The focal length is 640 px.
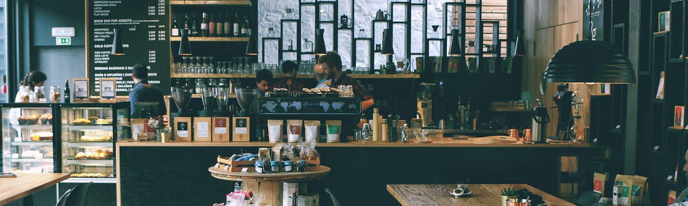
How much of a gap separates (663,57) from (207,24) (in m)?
5.04

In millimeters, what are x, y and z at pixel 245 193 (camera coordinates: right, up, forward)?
(-673, -618, 4322)

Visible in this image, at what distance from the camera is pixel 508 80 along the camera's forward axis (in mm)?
8574

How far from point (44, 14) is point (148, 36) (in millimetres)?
1356

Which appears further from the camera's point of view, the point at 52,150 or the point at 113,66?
the point at 113,66

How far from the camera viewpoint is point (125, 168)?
550 cm

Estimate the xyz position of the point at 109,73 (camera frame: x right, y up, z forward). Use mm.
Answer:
(-2975, 373, 7951)

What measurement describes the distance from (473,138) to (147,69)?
3.88 m

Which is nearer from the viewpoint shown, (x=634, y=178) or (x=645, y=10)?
(x=634, y=178)

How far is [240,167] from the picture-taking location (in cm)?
435

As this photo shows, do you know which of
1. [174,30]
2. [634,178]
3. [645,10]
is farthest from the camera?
[174,30]

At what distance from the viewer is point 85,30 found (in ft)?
25.8

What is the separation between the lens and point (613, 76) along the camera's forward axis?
3087 mm

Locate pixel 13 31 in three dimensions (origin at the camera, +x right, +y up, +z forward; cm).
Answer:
(-413, 89, 776)

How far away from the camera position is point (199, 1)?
7.65 meters

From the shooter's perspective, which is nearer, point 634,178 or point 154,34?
point 634,178

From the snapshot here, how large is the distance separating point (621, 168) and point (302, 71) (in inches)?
148

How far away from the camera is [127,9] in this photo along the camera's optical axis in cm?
789

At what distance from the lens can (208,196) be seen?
5576 millimetres

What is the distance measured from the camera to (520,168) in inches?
227

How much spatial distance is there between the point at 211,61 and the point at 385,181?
323cm

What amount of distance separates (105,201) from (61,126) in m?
0.80

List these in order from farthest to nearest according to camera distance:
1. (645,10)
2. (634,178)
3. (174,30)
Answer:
(174,30), (645,10), (634,178)
